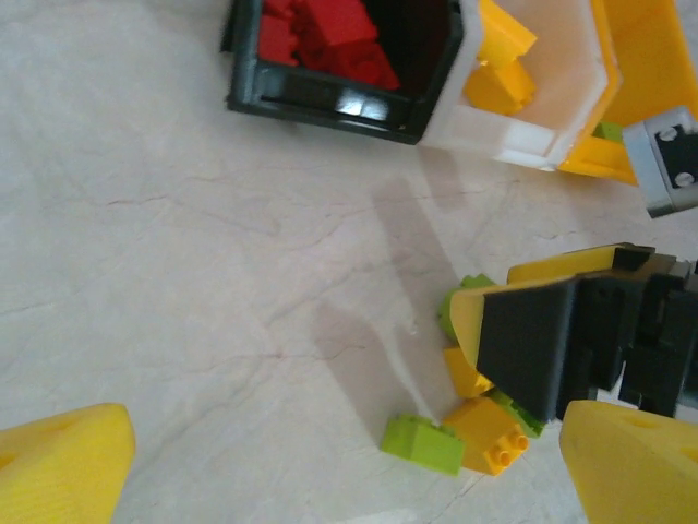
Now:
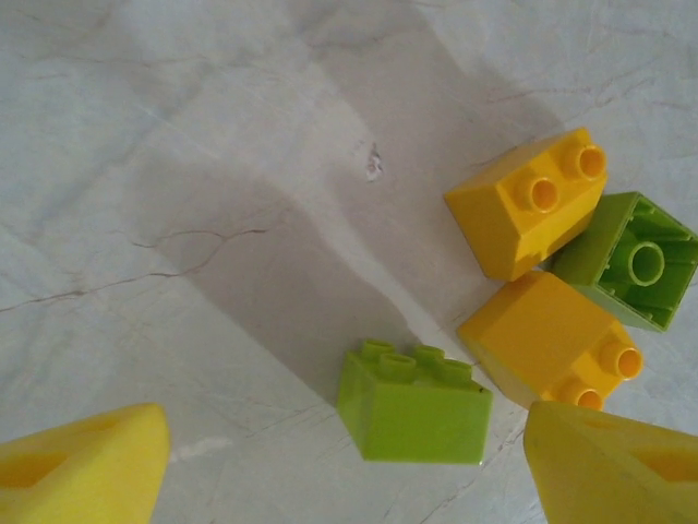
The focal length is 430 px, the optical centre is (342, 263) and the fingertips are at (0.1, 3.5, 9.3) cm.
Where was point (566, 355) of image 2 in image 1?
[495, 435]
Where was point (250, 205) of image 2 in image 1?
[359, 334]
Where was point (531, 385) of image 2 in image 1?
[478, 448]
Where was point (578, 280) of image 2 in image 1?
[501, 402]
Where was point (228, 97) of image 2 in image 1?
[360, 283]
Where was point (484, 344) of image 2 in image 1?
[457, 426]
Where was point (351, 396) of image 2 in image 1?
[397, 436]
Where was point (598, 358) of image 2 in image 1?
[508, 439]
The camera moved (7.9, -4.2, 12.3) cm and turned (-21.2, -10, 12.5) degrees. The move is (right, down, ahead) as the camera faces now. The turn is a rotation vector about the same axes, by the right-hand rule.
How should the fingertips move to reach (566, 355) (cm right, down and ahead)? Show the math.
Match in image 1: (495, 435)
Lens distortion: small
With the camera's turn undone = (495, 435) rotated by (21.2, 10, -12.5) degrees = (591, 230)
Disparity in y = 230 - 355 = -125 px
Pixels from centre = 230 - 263 = -33 px
Depth = (focal length * move down - pixels from centre * move ahead) / disparity = (430 * (-4.2) - (-33) * 12.3) / (-125) = (-1806 - (-405.9)) / (-125) = -1400.1 / (-125) = 11.2 cm
Right of the camera = (x - centre x) * depth / focal length = (566 - 342) * 11.2 / 430 = 5.8 cm
Down from the camera = (y - centre y) * depth / focal length = (355 - 263) * 11.2 / 430 = 2.4 cm
Offset = (right, down, depth) - fingertips = (5.8, 2.4, 11.2) - (0.1, 3.5, 9.3) = (5.7, -1.1, 1.9) cm
Between the fingers? no
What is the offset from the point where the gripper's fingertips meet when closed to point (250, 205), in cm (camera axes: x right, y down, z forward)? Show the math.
Match in image 1: (359, 334)
Lens distortion: small
With the camera's turn undone = (359, 334) rotated by (21.2, 10, -12.5) degrees = (434, 159)
Disparity in x = 434 - 250 = 184 px
Pixels from centre = 434 - 342 = 92 px
Depth = (focal length * move right - pixels from centre * move ahead) / disparity = (430 * 7.9 - 92 * 12.3) / 184 = (3397 - 1131.6) / 184 = 2265.4 / 184 = 12.3 cm
Right of the camera = (x - centre x) * depth / focal length = (250 - 342) * 12.3 / 430 = -2.6 cm
Down from the camera = (y - centre y) * depth / focal length = (205 - 263) * 12.3 / 430 = -1.7 cm
Offset = (right, down, depth) - fingertips = (-2.6, -1.7, 12.3) - (0.1, 3.5, 9.3) = (-2.7, -5.2, 3.0) cm
Between the fingers? no
